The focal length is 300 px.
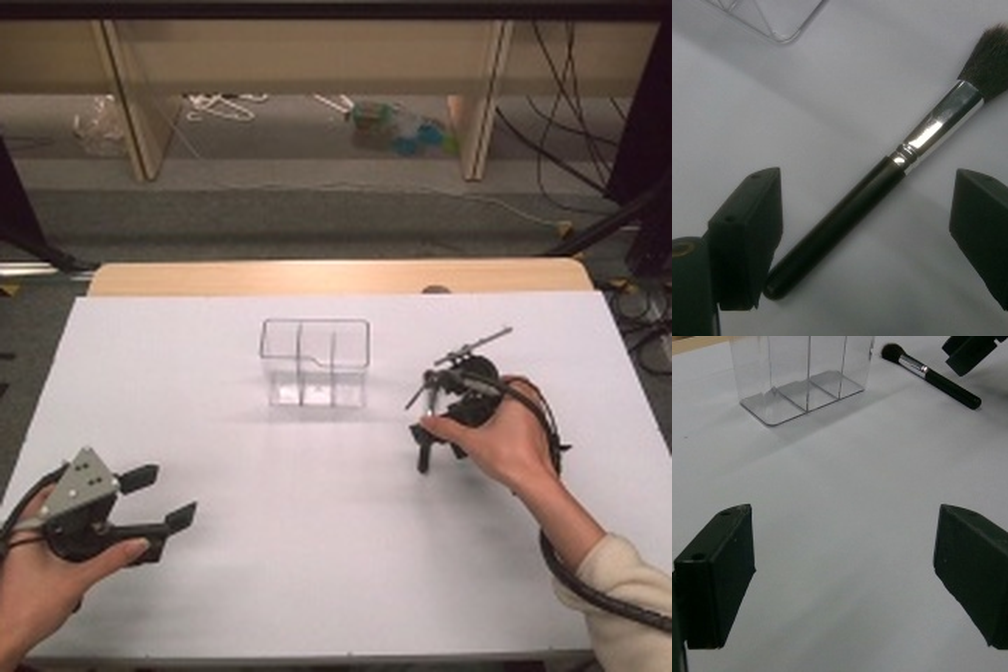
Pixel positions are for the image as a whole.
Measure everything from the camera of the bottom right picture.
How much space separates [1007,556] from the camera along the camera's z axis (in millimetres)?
72

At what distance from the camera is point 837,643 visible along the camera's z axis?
0.16 meters

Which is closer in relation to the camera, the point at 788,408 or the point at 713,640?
the point at 713,640

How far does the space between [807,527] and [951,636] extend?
4.20 inches

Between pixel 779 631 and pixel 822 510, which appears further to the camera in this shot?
pixel 822 510

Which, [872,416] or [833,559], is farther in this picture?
[872,416]

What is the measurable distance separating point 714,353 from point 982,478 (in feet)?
1.12

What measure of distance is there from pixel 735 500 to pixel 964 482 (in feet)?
0.59

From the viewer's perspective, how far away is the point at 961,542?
9.0 cm

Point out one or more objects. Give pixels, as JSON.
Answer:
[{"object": "clear plastic divided box", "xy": [804, 374]}]

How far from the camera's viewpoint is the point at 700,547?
0.235 ft

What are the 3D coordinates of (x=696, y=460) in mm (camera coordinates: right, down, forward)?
(-117, -36, 240)

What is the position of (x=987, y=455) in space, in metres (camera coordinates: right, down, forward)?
(0.132, -0.043, 0.280)

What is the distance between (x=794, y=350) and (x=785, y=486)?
108 millimetres

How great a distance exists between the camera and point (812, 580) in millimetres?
180

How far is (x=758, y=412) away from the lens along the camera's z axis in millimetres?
277

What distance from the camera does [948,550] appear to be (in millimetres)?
97

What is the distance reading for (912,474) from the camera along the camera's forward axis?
0.25 meters
